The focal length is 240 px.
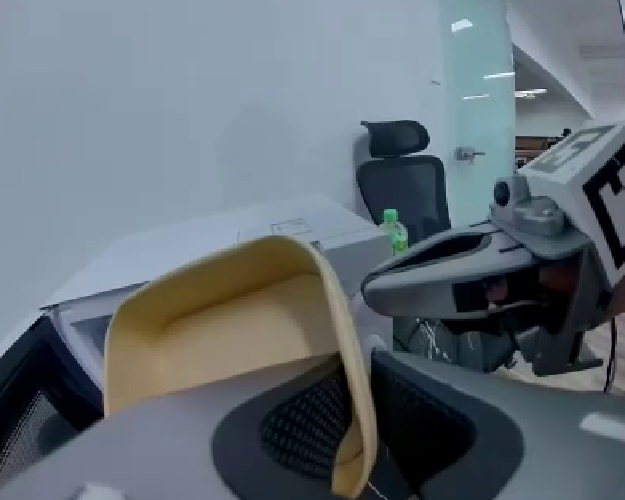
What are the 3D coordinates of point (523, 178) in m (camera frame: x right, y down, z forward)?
(0.140, -0.049, 0.119)

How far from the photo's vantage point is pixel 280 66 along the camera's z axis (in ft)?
2.492

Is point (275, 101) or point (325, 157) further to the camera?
point (325, 157)

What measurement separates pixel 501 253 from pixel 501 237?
0.064 feet

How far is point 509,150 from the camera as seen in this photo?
1.341 m

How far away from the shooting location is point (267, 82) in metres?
0.766

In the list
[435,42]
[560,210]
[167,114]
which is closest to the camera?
[560,210]

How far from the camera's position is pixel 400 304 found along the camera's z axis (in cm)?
14.0

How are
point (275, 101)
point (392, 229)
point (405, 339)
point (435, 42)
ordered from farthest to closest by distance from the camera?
point (435, 42), point (275, 101), point (392, 229), point (405, 339)

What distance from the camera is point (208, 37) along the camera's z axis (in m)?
0.637

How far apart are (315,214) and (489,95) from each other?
1.685 meters

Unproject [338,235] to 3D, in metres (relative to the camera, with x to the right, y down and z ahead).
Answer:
(0.029, -0.017, 0.280)

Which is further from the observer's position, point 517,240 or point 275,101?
point 275,101

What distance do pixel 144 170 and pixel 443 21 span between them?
1617 millimetres

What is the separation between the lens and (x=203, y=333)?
161mm

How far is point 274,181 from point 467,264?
0.858m

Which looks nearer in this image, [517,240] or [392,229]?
[517,240]

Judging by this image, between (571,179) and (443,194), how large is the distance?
1.090m

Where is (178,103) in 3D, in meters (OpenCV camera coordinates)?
(-0.451, -0.459, 0.681)

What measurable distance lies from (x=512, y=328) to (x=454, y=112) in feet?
4.724

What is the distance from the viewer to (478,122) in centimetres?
116.5

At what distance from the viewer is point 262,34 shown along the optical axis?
694 millimetres

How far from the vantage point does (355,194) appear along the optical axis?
1.044 meters
